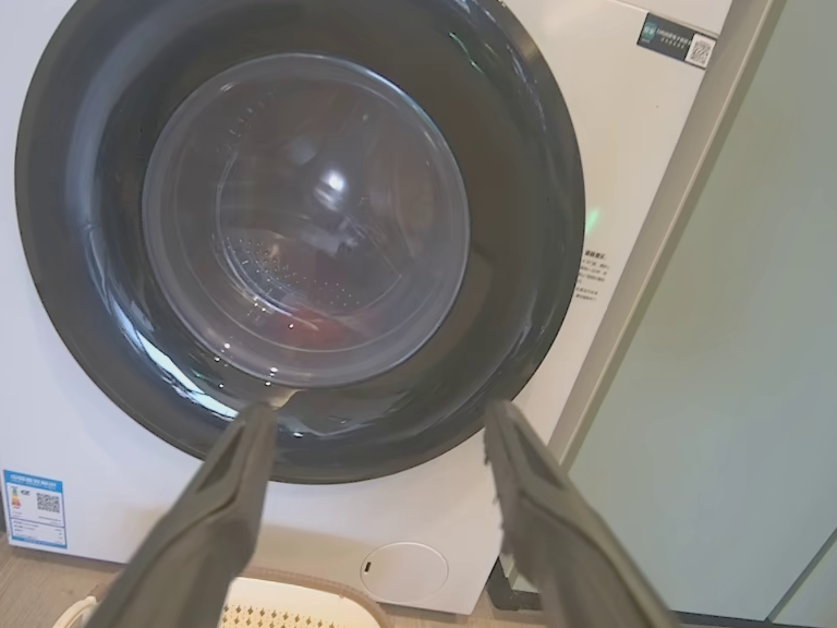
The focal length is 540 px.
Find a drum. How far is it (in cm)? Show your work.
Location: (267, 266)
Endpoints: (306, 53), (306, 387)
Span in pixels = 387 - 53 = 334 px
Physical span ≈ 32.0 cm
Distance from the camera = focal length × physical span / span in pixels = 540 × 32.0 / 334 = 51.7 cm
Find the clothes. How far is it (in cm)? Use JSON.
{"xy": [317, 328], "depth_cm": 56.2}
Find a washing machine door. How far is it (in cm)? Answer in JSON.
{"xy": [304, 210], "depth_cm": 51.7}
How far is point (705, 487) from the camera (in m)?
0.665
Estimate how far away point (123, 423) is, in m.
0.587
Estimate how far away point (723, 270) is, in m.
0.537
